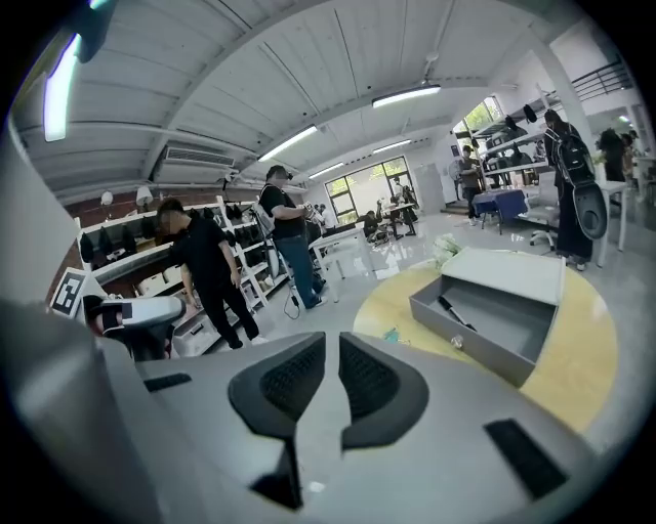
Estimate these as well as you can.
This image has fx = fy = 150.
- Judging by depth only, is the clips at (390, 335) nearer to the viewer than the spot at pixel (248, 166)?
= yes
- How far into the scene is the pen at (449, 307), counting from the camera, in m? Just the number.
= 0.255
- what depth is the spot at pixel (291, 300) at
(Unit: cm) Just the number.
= 225.4
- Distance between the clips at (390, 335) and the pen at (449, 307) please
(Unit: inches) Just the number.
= 5.2
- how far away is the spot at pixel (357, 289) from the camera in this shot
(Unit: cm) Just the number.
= 194.1
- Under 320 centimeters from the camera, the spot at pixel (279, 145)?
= yes
